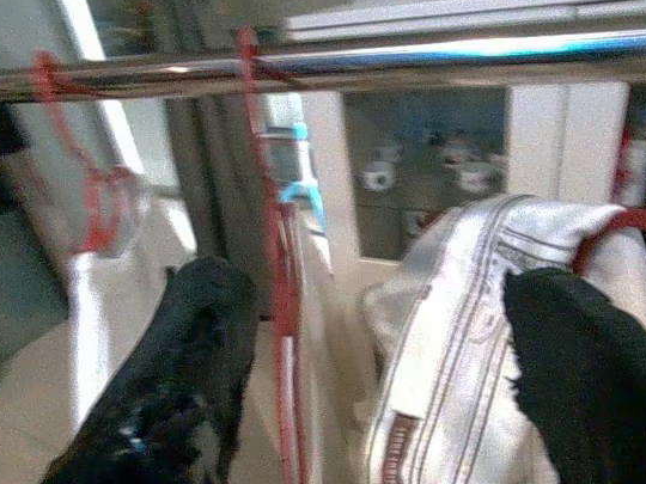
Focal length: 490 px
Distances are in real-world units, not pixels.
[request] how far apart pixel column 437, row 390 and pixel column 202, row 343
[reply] around 0.213 m
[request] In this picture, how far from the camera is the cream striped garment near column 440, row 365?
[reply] around 0.260 m
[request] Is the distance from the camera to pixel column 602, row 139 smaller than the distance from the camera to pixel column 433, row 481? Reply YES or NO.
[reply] NO
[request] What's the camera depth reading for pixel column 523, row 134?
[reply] around 0.616 m
